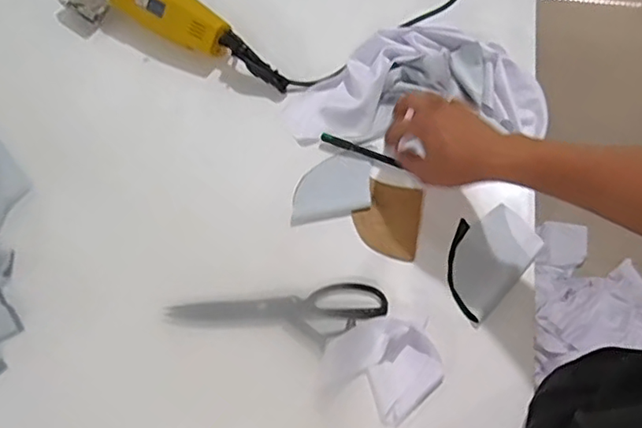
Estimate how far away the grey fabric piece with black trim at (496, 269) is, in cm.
63.2
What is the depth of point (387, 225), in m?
0.647
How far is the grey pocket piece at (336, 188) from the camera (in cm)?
67.1
